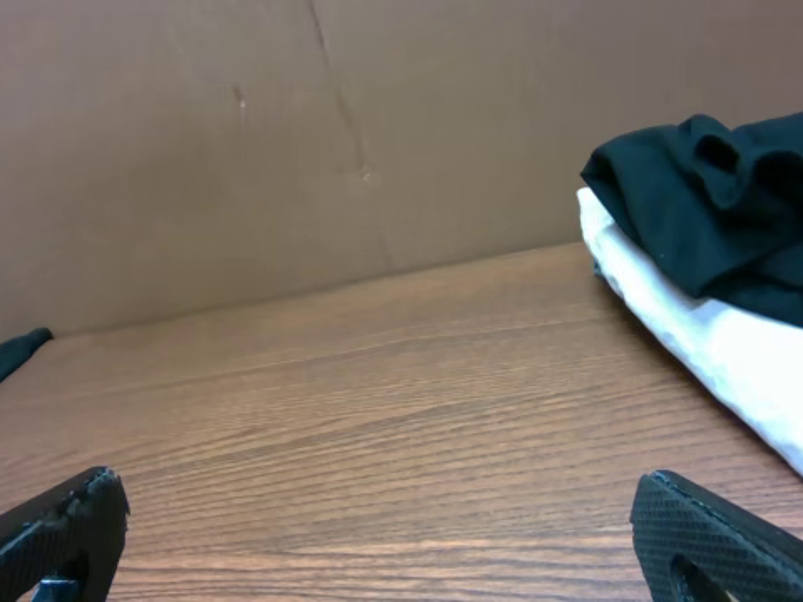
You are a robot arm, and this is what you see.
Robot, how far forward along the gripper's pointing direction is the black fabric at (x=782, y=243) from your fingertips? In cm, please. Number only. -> 22.0
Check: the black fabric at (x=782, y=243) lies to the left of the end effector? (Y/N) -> N.
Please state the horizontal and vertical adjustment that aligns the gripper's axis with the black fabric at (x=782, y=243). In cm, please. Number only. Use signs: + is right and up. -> 22.7, -2.7
